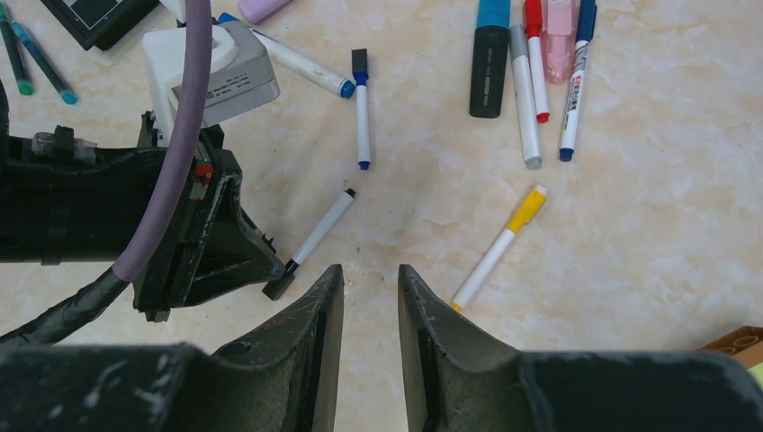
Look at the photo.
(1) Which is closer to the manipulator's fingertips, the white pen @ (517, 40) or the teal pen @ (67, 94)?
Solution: the white pen
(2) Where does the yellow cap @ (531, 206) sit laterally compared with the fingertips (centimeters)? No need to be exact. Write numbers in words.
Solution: right eleven centimetres
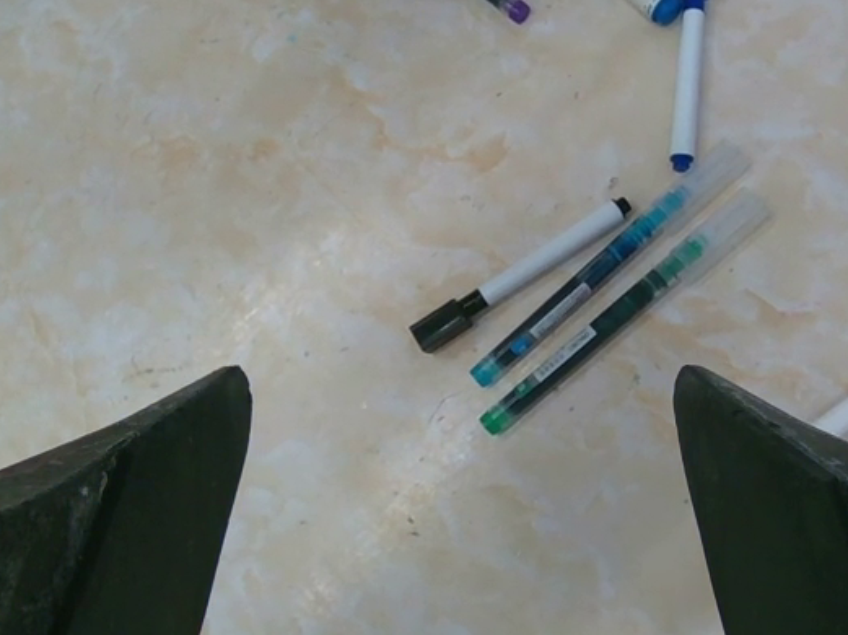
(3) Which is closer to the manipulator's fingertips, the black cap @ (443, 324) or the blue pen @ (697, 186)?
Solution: the black cap
